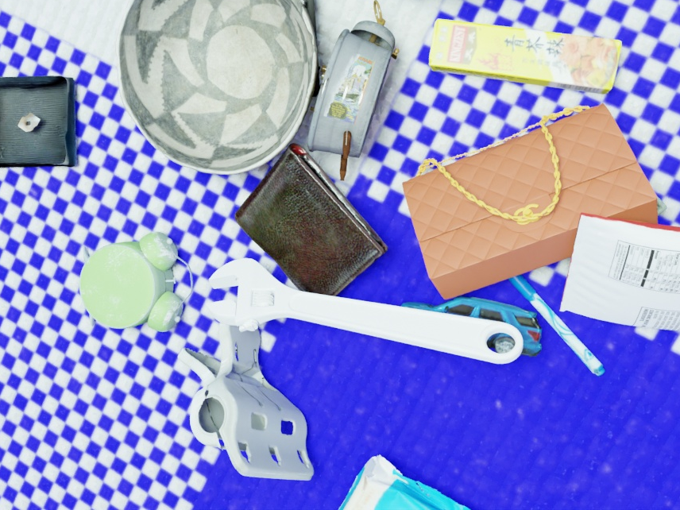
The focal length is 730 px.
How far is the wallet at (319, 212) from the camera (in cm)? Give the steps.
Endpoints: (264, 176), (356, 277)
Physical span ≈ 11.9 cm
Apparent span = √((356 - 264)² + (277 - 176)²) = 137 px
Distance from the camera = focal length · physical span / apparent span = 730 · 11.9 / 137 = 63.4 cm
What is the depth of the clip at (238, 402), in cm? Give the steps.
Endpoints: (221, 325), (303, 480)
Physical span ≈ 15.2 cm
Apparent span = √((303 - 221)² + (480 - 325)²) = 175 px
Distance from the camera = focal length · physical span / apparent span = 730 · 15.2 / 175 = 63.4 cm
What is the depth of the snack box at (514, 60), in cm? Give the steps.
Endpoints: (430, 45), (618, 68)
Physical span ≈ 15.6 cm
Apparent span = √((618 - 430)² + (68 - 45)²) = 189 px
Distance from the camera = focal length · physical span / apparent span = 730 · 15.6 / 189 = 60.3 cm
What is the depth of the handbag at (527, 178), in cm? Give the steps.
Endpoints: (419, 247), (638, 161)
Physical span ≈ 18.7 cm
Apparent span = √((638 - 419)² + (247 - 161)²) = 235 px
Distance from the camera = focal length · physical span / apparent span = 730 · 18.7 / 235 = 58.1 cm
